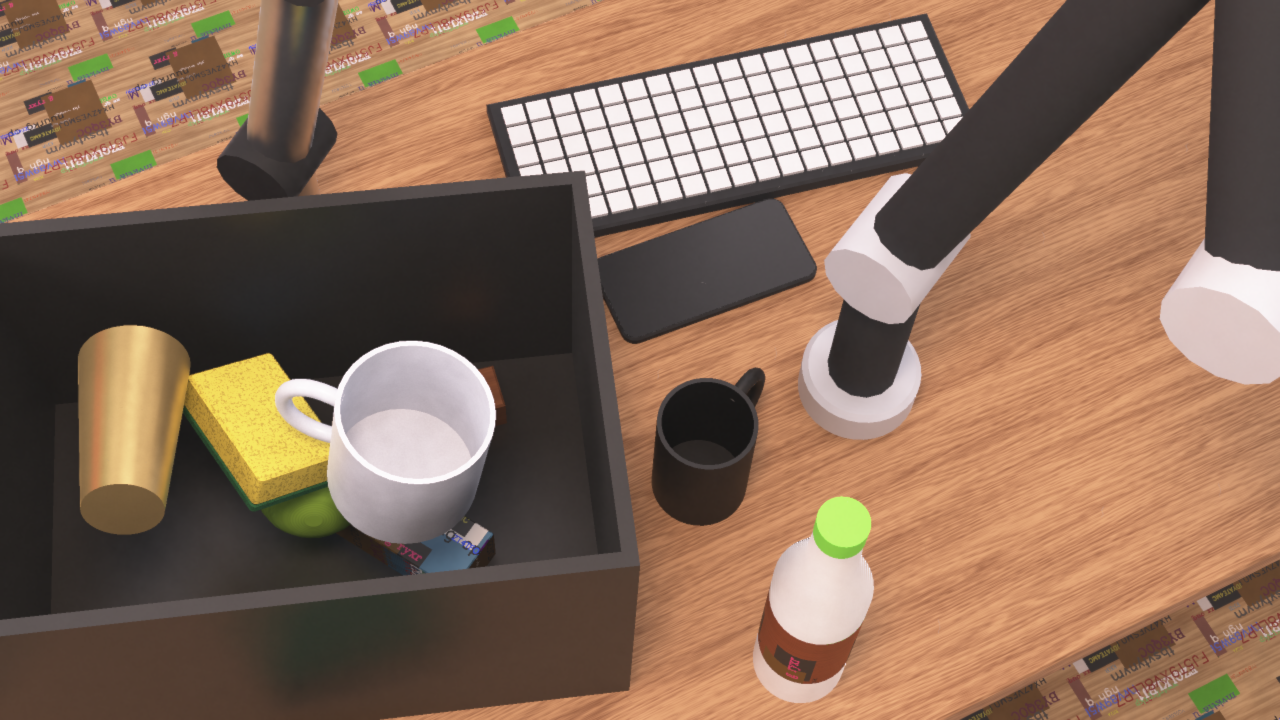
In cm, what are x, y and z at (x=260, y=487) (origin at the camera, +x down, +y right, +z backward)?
(7.5, -22.4, -107.2)

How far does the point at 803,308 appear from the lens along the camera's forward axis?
1326 mm

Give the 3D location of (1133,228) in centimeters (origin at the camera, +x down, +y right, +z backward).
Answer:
(-9.9, 37.1, -136.7)

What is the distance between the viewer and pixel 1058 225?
1367 millimetres

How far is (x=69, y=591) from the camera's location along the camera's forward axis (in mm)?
1203

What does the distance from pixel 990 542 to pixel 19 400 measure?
2.132 ft

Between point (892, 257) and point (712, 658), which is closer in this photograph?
point (892, 257)

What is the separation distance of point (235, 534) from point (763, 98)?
513 mm

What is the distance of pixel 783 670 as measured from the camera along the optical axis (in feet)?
3.745

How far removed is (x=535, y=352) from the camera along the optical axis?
50.83 inches

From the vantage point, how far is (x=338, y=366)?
4.172 ft

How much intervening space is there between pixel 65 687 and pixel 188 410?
18.1cm

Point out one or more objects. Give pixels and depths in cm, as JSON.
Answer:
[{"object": "bottle", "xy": [816, 605], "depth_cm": 105.0}, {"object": "cup", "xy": [129, 425], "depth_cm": 103.0}]

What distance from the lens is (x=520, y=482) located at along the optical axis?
1.250 m

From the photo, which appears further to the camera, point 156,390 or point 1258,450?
point 1258,450

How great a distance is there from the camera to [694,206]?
1348mm

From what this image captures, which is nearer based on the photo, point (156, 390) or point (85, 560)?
point (156, 390)

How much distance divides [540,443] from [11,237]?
0.379m
